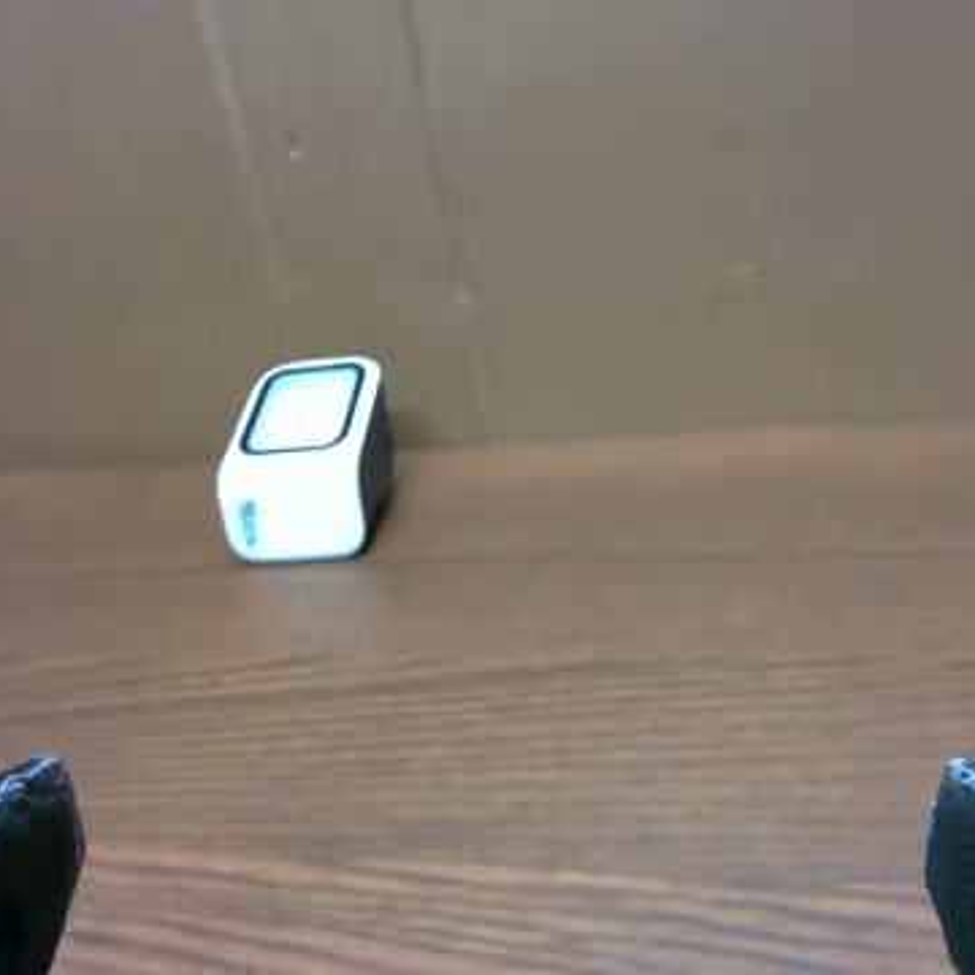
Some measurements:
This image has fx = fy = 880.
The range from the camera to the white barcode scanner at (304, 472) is 517 mm.
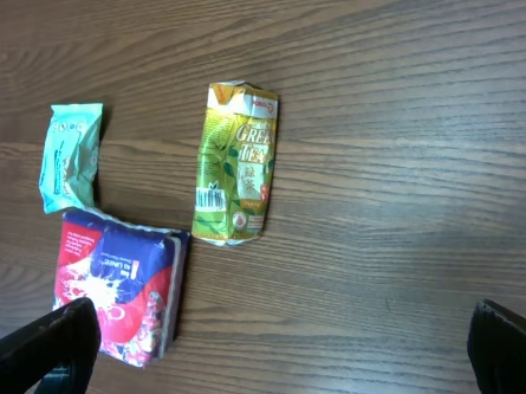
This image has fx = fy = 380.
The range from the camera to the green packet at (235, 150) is 324 mm.
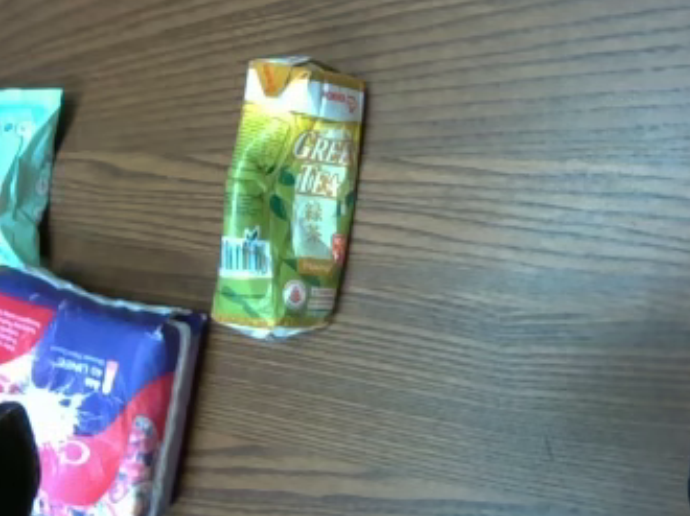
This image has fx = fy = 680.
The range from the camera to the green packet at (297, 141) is 331 mm.
